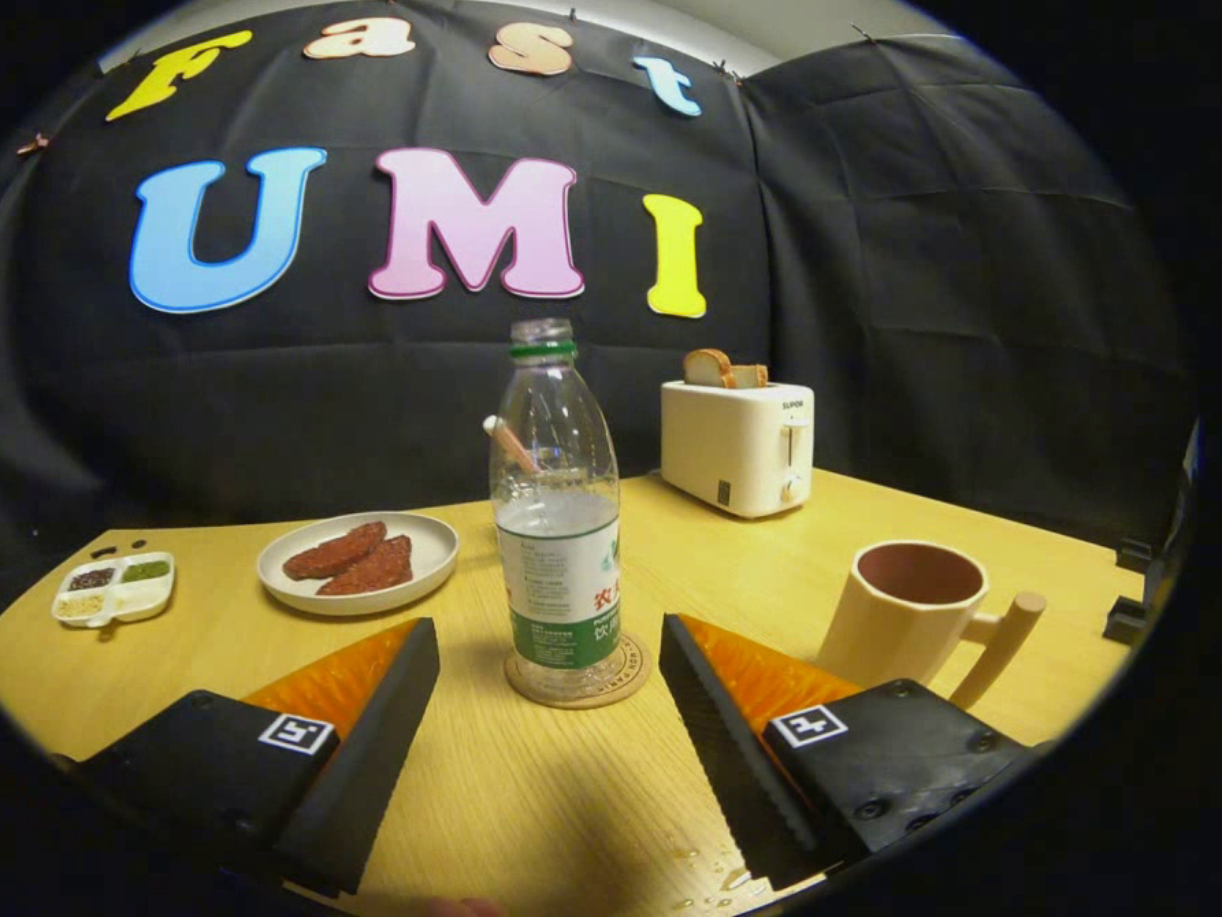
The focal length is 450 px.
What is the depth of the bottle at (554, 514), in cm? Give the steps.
Actual size ≈ 5.8 cm
Edge pixels: (494, 523), (619, 505)
Size in pixels = √((619 - 494)² + (523 - 505)²) = 126 px
Distance from the camera = focal length × actual size / size in pixels = 450 × 5.8 / 126 = 20.7 cm
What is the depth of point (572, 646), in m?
0.210
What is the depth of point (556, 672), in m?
0.217
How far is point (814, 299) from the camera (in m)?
0.928
